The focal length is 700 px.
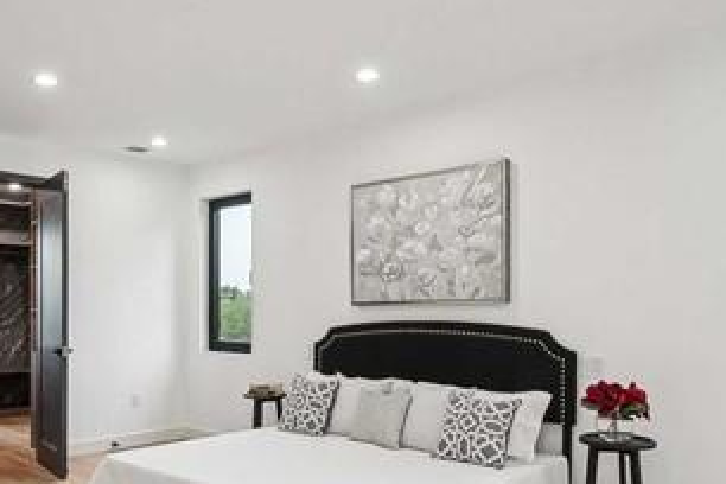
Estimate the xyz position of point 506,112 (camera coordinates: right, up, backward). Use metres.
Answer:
(0.84, 0.78, -4.63)

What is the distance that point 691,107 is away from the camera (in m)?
3.98

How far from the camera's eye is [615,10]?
3639mm

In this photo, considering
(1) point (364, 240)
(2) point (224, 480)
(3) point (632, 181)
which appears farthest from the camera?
(1) point (364, 240)

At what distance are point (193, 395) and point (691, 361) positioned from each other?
419 centimetres

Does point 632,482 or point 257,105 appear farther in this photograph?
point 257,105

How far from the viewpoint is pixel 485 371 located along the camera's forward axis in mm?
4446

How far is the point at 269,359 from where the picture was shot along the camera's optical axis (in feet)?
18.9

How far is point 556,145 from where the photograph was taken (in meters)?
4.41

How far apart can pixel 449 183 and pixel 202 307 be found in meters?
2.81

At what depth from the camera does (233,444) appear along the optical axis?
4021 millimetres

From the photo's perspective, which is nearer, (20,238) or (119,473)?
(119,473)

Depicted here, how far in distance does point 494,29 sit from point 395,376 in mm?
2253

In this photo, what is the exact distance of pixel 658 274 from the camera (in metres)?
3.99

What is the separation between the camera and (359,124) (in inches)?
211

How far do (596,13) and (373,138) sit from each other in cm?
194

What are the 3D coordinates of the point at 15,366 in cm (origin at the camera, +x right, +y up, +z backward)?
(-390, -139, -720)

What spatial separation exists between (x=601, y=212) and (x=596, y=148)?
1.19 ft

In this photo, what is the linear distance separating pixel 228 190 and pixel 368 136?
1.59 m

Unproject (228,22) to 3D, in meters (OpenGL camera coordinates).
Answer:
(-0.67, 1.06, -3.44)

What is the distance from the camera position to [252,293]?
19.6 feet

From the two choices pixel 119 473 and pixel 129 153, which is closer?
pixel 119 473

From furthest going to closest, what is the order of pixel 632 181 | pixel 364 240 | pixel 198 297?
1. pixel 198 297
2. pixel 364 240
3. pixel 632 181
